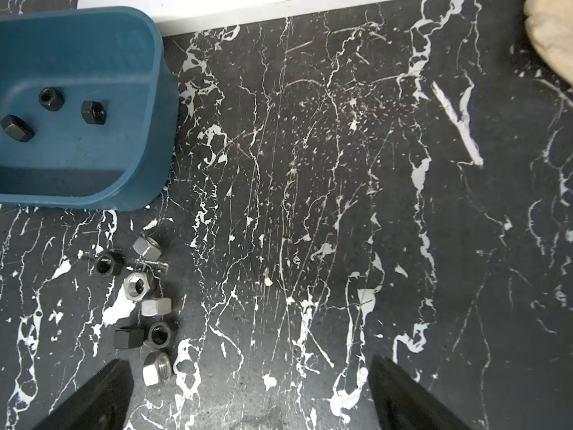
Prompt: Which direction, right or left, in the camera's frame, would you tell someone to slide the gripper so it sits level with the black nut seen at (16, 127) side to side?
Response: left

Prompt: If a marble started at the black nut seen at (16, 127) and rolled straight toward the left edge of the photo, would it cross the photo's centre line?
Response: no

